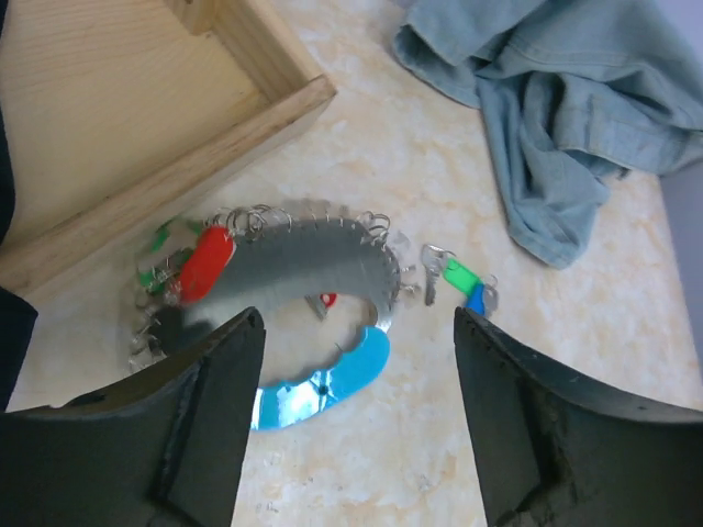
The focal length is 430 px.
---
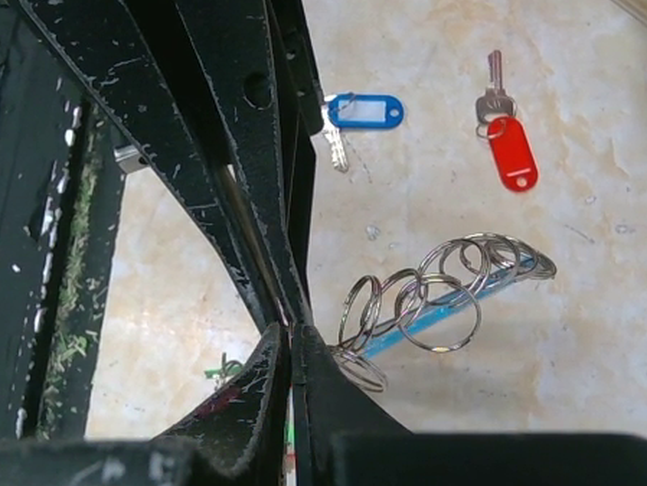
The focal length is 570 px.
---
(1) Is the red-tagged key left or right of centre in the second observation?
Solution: right
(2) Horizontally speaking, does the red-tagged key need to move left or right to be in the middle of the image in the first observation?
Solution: right
